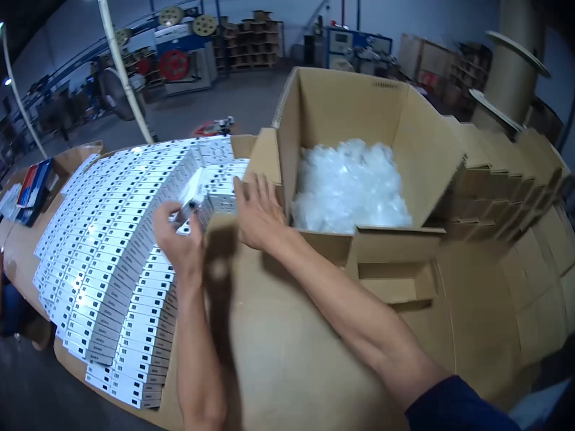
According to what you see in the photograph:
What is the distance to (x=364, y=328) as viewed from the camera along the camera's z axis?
9.03 inches

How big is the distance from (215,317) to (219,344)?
6.7 cm

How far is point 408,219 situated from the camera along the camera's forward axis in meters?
0.46

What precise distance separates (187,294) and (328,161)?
48.3cm

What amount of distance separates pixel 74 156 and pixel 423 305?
1.54 m

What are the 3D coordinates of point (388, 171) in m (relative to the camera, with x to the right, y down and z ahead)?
(0.282, -0.122, 0.564)

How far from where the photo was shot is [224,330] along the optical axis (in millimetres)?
443

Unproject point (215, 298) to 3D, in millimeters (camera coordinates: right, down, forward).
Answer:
(-171, 200, 486)

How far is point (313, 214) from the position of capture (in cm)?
49.2

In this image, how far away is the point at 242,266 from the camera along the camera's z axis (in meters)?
0.55

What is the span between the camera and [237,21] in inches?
156.09

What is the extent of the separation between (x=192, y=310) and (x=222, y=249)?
275mm

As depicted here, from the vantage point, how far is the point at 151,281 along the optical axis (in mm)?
421

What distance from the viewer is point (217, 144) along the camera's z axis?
2.030 feet

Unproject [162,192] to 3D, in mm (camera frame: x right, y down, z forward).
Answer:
(-315, -60, 498)

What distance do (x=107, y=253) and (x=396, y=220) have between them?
2.203 feet

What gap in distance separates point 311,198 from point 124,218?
449mm

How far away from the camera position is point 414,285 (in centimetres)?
49.1
